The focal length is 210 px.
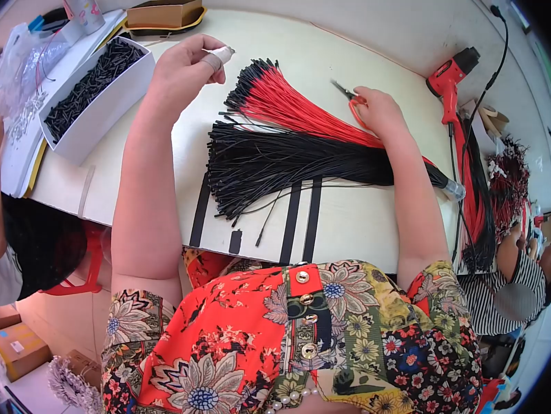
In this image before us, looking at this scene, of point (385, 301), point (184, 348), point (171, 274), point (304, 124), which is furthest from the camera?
point (304, 124)

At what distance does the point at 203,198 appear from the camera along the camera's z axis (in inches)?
11.26

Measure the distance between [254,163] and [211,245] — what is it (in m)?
0.13

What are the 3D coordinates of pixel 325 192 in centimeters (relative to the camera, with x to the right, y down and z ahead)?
(7.9, -2.2, 32.6)

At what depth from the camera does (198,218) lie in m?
0.28

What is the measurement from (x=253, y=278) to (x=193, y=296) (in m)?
0.07

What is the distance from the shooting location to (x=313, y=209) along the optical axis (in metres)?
0.32

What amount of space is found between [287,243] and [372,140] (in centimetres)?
23.6

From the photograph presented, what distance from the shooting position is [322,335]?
156mm

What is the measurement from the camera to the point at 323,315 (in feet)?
0.57

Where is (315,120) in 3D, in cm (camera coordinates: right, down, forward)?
(6.8, -14.1, 32.4)

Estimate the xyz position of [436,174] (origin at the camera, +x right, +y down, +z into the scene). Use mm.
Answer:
(341, -69, 346)

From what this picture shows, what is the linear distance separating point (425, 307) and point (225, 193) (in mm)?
299

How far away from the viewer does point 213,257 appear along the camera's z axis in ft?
1.50

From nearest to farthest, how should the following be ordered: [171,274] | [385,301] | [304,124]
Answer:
1. [385,301]
2. [171,274]
3. [304,124]

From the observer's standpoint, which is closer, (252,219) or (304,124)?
(252,219)

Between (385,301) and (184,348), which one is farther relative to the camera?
(385,301)

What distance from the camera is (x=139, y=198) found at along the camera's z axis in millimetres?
188

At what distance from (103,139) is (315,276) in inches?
15.58

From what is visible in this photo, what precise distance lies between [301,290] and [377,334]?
0.10 metres

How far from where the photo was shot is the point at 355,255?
317 millimetres

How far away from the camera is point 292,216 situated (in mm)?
308
